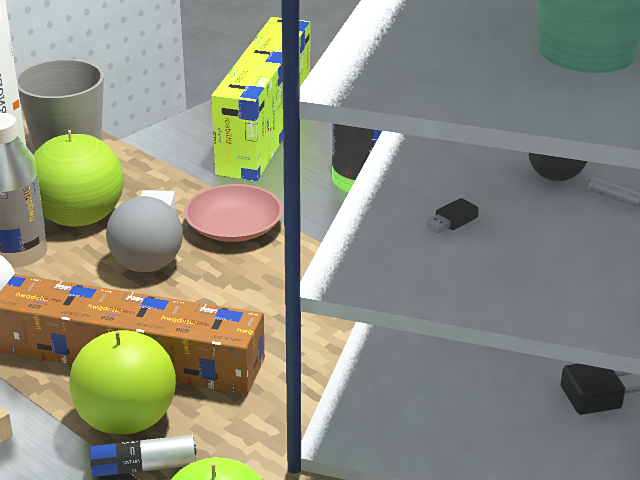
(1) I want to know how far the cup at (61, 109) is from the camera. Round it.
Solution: 111 centimeters
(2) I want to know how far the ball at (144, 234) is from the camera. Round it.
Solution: 101 centimeters
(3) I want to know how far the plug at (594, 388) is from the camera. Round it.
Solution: 88 centimeters
